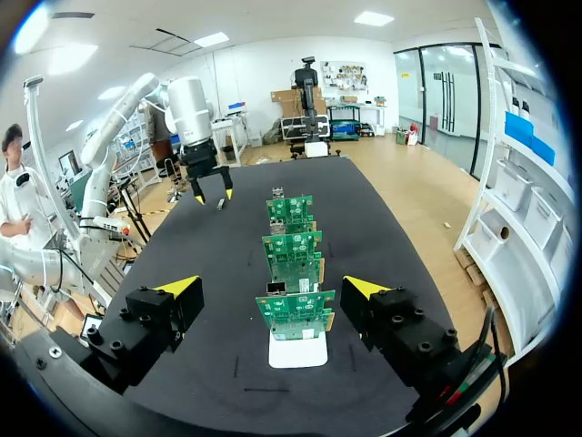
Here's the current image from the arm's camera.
checking depth order, pixel (313,299) or pixel (322,210) nearer the camera? Tell me briefly.
Answer:
Pixel (313,299) is in front.
Tell me how far into the scene pixel (236,186) sits, measured from the camera. Roughly is fine. Tell me briefly.
Answer:
About 68 centimeters from the camera.
Camera distance of pixel (286,243)? Roughly is fine. Tell me briefly.
Answer:
Close to 21 centimeters.
Which is the more faraway one, pixel (174,157) or pixel (349,105)? Tell me briefly.
Answer:
pixel (349,105)
Would you say pixel (318,303) sits under 20 centimeters away from the camera?
Answer:
yep
Please determine how far apart pixel (236,186) and pixel (349,105) are. Roughly is fine. Tell me briefly.
Answer:
Close to 384 centimeters.
If you measured straight from pixel (174,157) to pixel (322,210) with a ruler, what would you get? Roughly is fine. Tell me briefly.
Answer:
That's roughly 247 centimeters.
